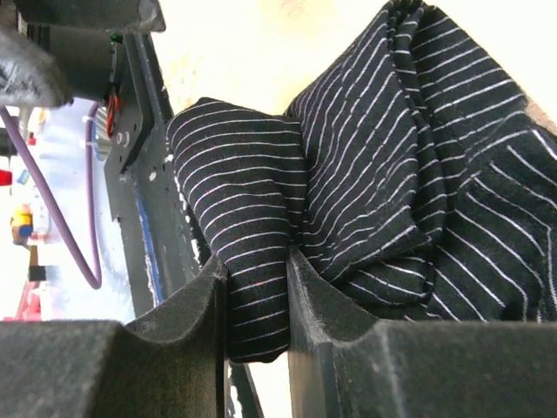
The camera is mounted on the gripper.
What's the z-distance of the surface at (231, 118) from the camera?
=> Somewhere near 14.2 centimetres.
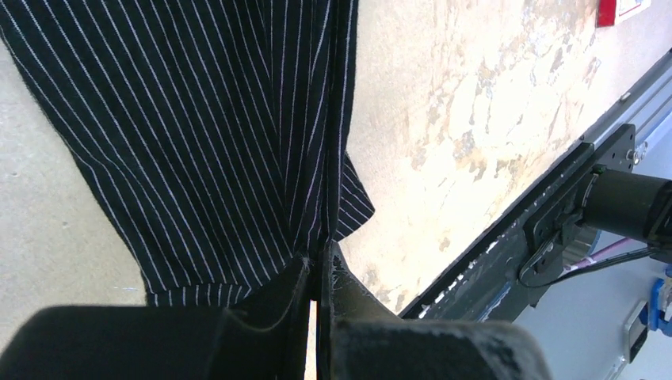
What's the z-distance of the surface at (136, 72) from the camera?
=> Somewhere near 13.0 centimetres.
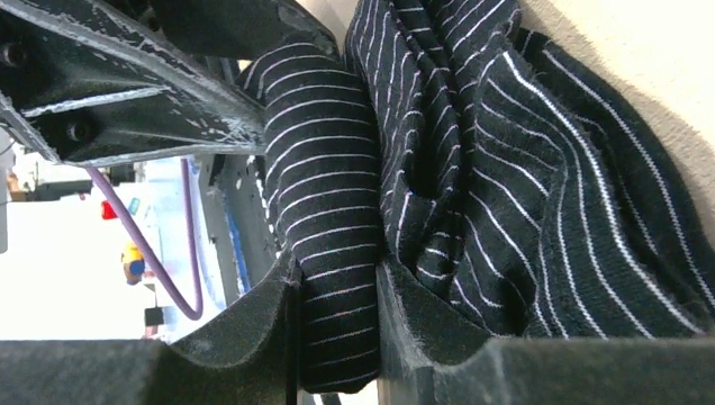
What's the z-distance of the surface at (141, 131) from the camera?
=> Somewhere near 15.5 centimetres.
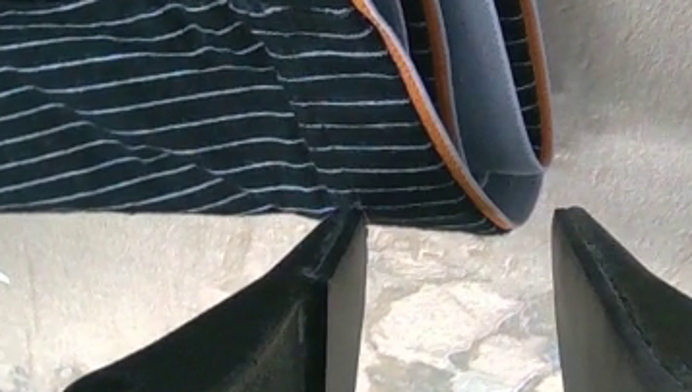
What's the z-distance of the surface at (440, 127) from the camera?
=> Somewhere near 13.3 centimetres.
